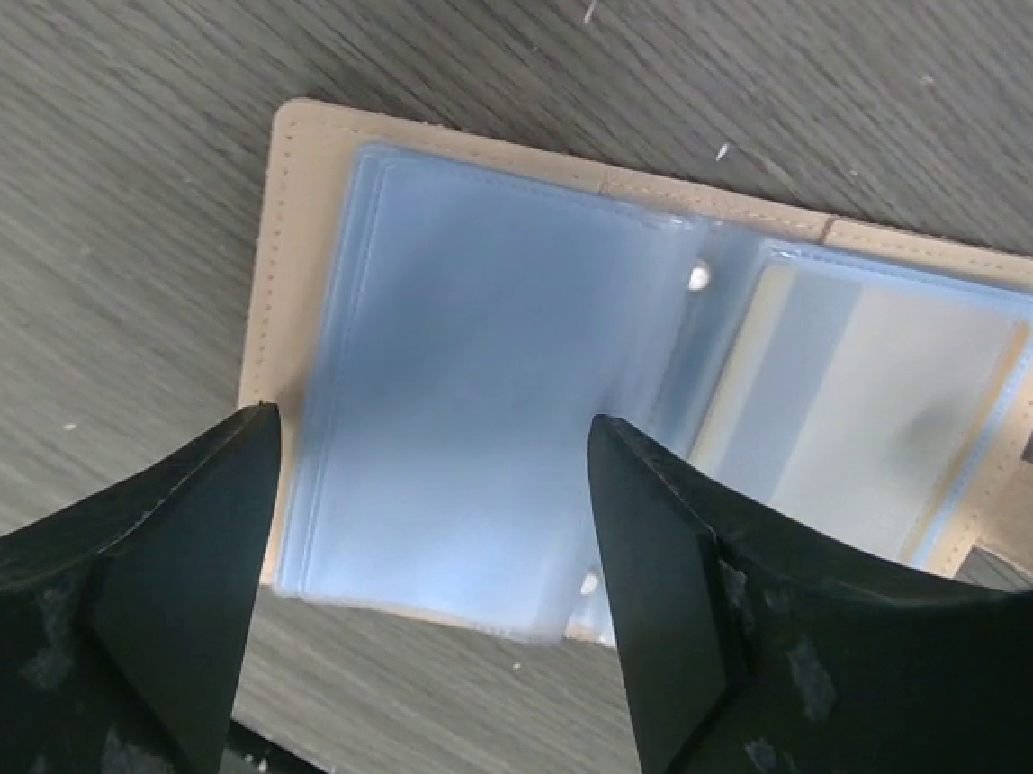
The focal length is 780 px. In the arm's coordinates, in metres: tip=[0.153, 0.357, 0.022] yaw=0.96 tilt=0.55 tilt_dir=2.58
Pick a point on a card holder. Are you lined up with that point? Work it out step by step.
Card holder: pixel (520, 378)
Going straight down, the gripper lands at: (427, 419)
Error right in the picture ~ 0.018 m
Error up in the picture ~ 0.009 m
Picture right, in the arm's axes = (cos(yaw), sin(yaw)) = (cos(0.96), sin(0.96)) = (0.574, 0.819)
Picture up, in the arm's axes = (-sin(yaw), cos(yaw)) = (-0.819, 0.574)
Move = error right * picture right + error up * picture up = 0.018 * (0.574, 0.819) + 0.009 * (-0.819, 0.574) = (0.003, 0.020) m
New position = tip + move = (0.153, 0.357) + (0.003, 0.020) = (0.156, 0.377) m
Length of the move = sqrt(0.003**2 + 0.020**2) = 0.02022 m
Lined up (within 0.02 m)? 0.02022 >= 0.02, so no
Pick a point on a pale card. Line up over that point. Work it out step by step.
Pale card: pixel (871, 405)
Going straight down, the gripper lands at: (427, 419)
Error right in the picture ~ 0.089 m
Error up in the picture ~ 0.004 m
Picture right, in the arm's axes = (cos(yaw), sin(yaw)) = (cos(0.96), sin(0.96)) = (0.574, 0.819)
Picture up, in the arm's axes = (-sin(yaw), cos(yaw)) = (-0.819, 0.574)
Move = error right * picture right + error up * picture up = 0.089 * (0.574, 0.819) + 0.004 * (-0.819, 0.574) = (0.048, 0.075) m
New position = tip + move = (0.153, 0.357) + (0.048, 0.075) = (0.201, 0.432) m
Length of the move = sqrt(0.048**2 + 0.075**2) = 0.089 m
Lined up before moving (within 0.02 m)? 0.089 >= 0.02, so no
